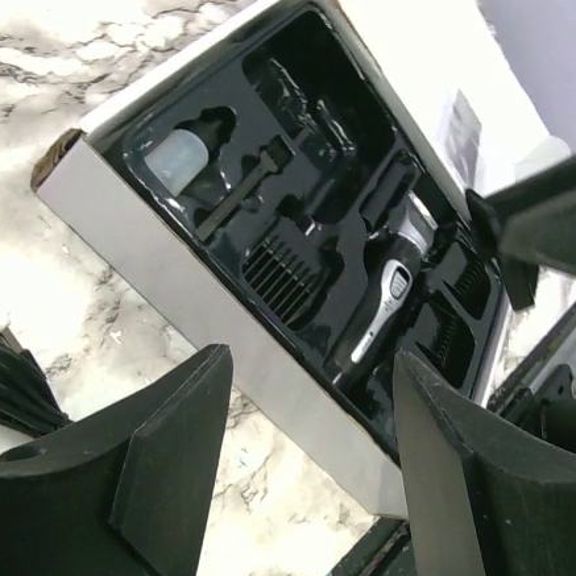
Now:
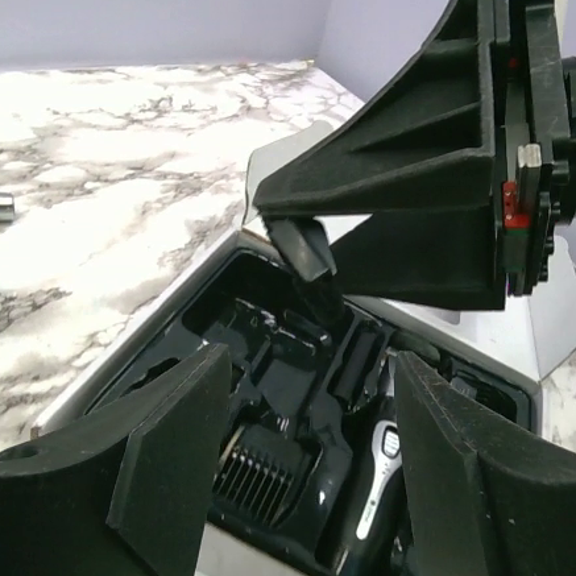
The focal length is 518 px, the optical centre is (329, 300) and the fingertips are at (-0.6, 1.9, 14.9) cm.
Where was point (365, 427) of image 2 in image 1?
[380, 258]
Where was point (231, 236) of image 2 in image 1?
out of view
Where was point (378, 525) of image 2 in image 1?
[370, 355]
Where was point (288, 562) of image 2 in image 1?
[303, 365]
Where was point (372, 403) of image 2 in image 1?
[389, 239]
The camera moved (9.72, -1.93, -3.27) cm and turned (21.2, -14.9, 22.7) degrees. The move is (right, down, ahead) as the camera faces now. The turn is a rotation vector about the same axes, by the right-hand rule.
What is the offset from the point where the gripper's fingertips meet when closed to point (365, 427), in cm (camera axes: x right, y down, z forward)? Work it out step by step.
Match in image 1: (380, 258)
Lens distortion: small
Corrected for the turn = (380, 258) rotated by (-21.2, 14.9, -22.7) degrees = (542, 406)
Disparity in x = 542 - 365 = 177 px
Pixels from centre = 542 - 329 = 213 px
Depth = (focal length * move right - pixels from centre * move ahead) / disparity = (518 * 9.72 - 213 * (-3.27)) / 177 = (5034.96 - (-696.51)) / 177 = 5731.47 / 177 = 32.4 cm
Right of the camera = (x - centre x) * depth / focal length = (365 - 329) * 32.4 / 518 = 2.3 cm
Down from the camera = (y - centre y) * depth / focal length = (427 - 300) * 32.4 / 518 = 7.9 cm
From the fingertips = (right, down, depth) - fingertips = (2.3, 7.9, 32.4) - (-0.6, 1.9, 14.9) = (2.9, 6.0, 17.5) cm
Would the fingertips close on that exact spot? no
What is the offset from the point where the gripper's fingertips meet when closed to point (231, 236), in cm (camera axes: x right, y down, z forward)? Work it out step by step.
Match in image 1: out of view, so can't triangulate
Estimated depth ≈ 38.8 cm
Right of the camera = (x - centre x) * depth / focal length = (231 - 329) * 38.8 / 518 = -7.3 cm
Down from the camera = (y - centre y) * depth / focal length = (236 - 300) * 38.8 / 518 = -4.8 cm
From the fingertips = (right, down, depth) - fingertips = (-7.3, -4.8, 38.8) - (-0.6, 1.9, 14.9) = (-6.7, -6.7, 23.9) cm
Would the fingertips close on that exact spot? no
